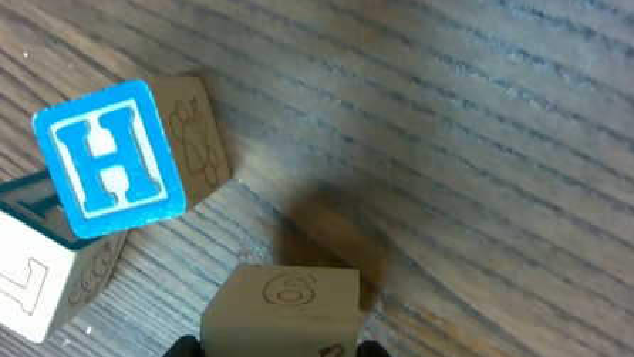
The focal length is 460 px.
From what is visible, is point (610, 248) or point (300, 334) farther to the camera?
point (610, 248)

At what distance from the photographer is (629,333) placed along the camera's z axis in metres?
0.12

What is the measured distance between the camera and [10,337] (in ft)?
0.49

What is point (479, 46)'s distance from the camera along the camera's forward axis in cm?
11.2

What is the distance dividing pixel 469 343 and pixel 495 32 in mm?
82

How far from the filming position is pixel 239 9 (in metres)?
0.12

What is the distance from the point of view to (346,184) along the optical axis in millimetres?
123

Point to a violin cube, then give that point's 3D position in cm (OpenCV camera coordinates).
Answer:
[279, 346], at (-0.7, 3.2, 8.6)

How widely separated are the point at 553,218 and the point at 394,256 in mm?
41

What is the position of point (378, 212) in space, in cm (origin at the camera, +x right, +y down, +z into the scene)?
(1.6, 0.9, 12.4)

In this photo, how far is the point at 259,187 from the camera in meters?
0.13

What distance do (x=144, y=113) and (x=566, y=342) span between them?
0.398ft

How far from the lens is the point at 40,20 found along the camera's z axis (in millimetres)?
124

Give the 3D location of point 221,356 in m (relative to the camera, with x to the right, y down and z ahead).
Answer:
(-0.018, 0.034, 0.086)

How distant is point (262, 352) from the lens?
8.6 centimetres

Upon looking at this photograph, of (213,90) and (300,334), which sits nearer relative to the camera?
(300,334)

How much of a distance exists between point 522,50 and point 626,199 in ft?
0.15
